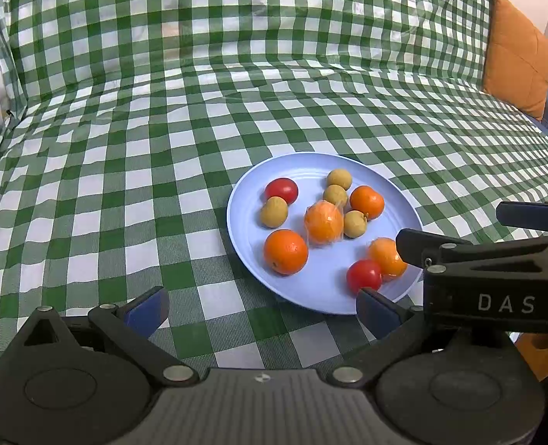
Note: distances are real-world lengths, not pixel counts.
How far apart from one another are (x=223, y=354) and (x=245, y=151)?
24.7 cm

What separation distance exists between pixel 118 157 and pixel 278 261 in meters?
0.253

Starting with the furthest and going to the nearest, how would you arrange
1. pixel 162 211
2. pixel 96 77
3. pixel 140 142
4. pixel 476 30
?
pixel 476 30 → pixel 96 77 → pixel 140 142 → pixel 162 211

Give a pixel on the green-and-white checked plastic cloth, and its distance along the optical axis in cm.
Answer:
(117, 155), 33.0 cm

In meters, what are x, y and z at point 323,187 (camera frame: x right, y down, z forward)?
(0.056, -0.040, 0.325)

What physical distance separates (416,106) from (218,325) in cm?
57.9

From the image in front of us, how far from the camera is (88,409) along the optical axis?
0.040 m

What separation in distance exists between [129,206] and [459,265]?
11.73 inches

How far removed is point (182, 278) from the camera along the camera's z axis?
234mm

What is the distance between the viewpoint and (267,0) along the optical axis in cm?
47.0

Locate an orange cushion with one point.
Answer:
(516, 54)

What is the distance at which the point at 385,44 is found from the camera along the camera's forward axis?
60.1cm

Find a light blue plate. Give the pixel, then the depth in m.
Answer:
[311, 162], 0.333 m

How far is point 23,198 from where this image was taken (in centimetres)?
25.5

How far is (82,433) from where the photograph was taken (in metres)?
0.033

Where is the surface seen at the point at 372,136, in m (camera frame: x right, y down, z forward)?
(0.156, -0.135, 0.424)

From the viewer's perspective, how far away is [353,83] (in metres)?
0.529

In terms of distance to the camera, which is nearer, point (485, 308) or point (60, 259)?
point (485, 308)

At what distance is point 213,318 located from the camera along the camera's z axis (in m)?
0.215

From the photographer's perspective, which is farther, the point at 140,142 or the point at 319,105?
the point at 319,105
